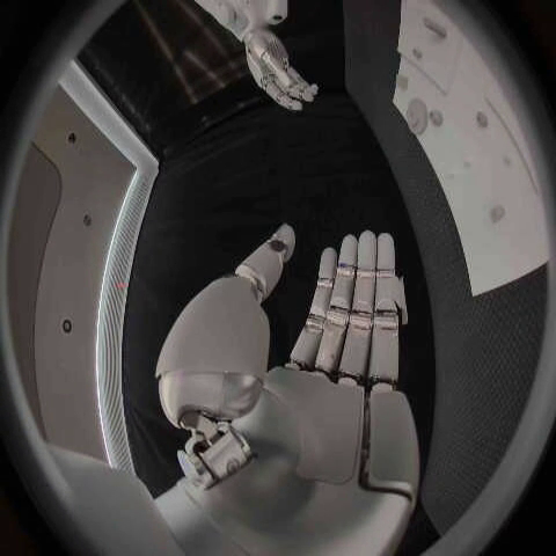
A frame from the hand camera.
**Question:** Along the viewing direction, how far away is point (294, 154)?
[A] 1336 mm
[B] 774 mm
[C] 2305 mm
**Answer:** [B] 774 mm

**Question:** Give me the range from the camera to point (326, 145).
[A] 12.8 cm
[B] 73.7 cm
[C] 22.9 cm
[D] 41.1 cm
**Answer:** [B] 73.7 cm

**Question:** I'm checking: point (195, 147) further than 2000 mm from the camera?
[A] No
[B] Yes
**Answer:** [A] No

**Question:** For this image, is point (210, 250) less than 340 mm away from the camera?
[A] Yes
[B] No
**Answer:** [B] No

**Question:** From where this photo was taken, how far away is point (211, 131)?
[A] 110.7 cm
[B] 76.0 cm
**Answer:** [A] 110.7 cm

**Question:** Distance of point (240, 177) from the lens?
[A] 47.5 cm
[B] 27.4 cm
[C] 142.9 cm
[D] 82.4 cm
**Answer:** [D] 82.4 cm

